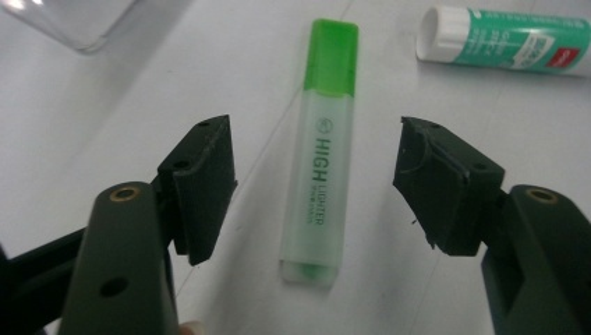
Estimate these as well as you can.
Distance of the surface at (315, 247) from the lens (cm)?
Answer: 11.6 centimetres
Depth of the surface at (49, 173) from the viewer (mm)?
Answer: 132 millimetres
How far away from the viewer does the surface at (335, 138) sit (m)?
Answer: 0.130 metres
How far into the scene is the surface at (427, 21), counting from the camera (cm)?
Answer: 14.8 centimetres
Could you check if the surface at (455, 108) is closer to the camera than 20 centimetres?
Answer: yep
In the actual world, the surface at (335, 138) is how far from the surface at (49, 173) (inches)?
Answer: 5.0 inches
